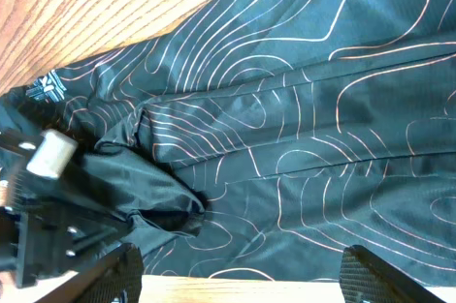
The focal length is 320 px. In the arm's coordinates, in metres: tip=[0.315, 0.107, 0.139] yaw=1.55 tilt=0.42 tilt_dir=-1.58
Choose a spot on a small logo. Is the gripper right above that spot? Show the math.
Small logo: pixel (48, 89)
Spot straight below the gripper: (325, 119)
Offset right in the image ~ -0.283 m
Offset up in the image ~ -0.011 m (measured parallel to the ground, though from here the point appears above the landing spot)
Image right, in the arm's axes = (cos(yaw), sin(yaw)) = (cos(1.55), sin(1.55)) = (0.021, 1.000)
Image up, in the arm's axes = (-sin(yaw), cos(yaw)) = (-1.000, 0.021)
Move = offset right * image right + offset up * image up = -0.283 * (0.021, 1.000) + (-0.011) * (-1.000, 0.021) = (0.005, -0.283) m
Target = tip + move = (0.315, 0.107) + (0.005, -0.283) = (0.320, -0.176) m
Distance to move = sqrt(0.005**2 + (-0.283)**2) = 0.283 m
Lined up (within 0.02 m)? 0.283 >= 0.02, so no
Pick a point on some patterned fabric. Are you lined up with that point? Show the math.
Patterned fabric: pixel (337, 103)
Spot straight below the gripper: (325, 119)
Offset right in the image ~ 0.006 m
Offset up in the image ~ 0.012 m
Image right, in the arm's axes = (cos(yaw), sin(yaw)) = (cos(1.55), sin(1.55)) = (0.021, 1.000)
Image up, in the arm's axes = (-sin(yaw), cos(yaw)) = (-1.000, 0.021)
Move = offset right * image right + offset up * image up = 0.006 * (0.021, 1.000) + 0.012 * (-1.000, 0.021) = (-0.012, 0.006) m
Target = tip + move = (0.315, 0.107) + (-0.012, 0.006) = (0.303, 0.113) m
Distance to move = sqrt((-0.012)**2 + 0.006**2) = 0.013 m
Lined up (within 0.02 m)? 0.013 < 0.02, so yes
